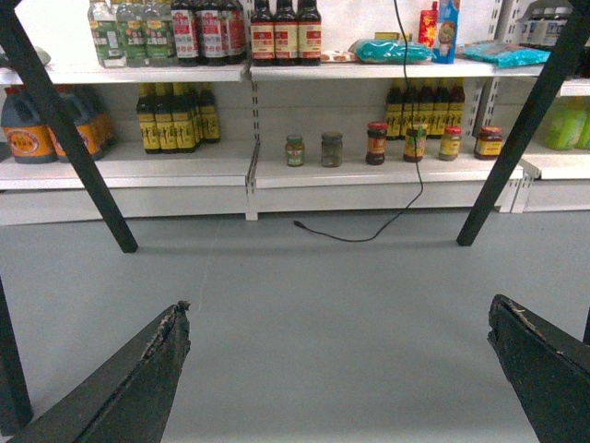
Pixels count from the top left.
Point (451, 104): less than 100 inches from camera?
Yes.
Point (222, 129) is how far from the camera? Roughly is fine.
151 centimetres.
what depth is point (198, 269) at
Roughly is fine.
106 centimetres.
